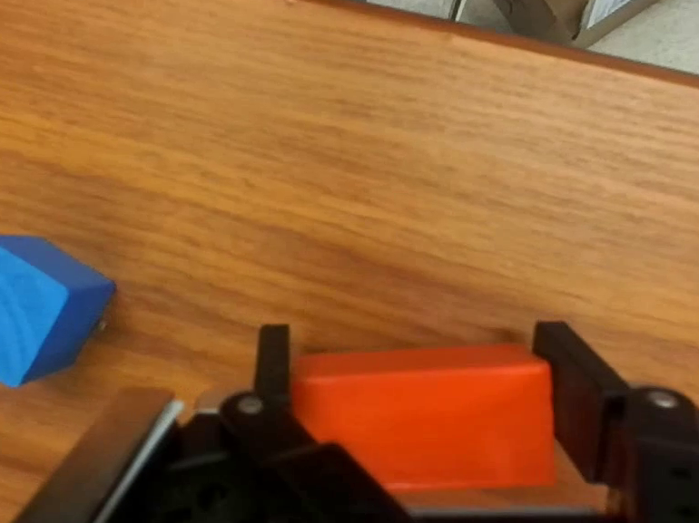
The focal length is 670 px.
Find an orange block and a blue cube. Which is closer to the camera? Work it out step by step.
Orange block: at (438, 412), depth ~ 15.4 cm
Blue cube: at (14, 317), depth ~ 17.4 cm
Depths: 15.4 < 17.4
Closer: orange block
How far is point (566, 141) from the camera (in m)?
0.190
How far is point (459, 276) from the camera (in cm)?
19.3
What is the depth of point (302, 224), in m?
0.198
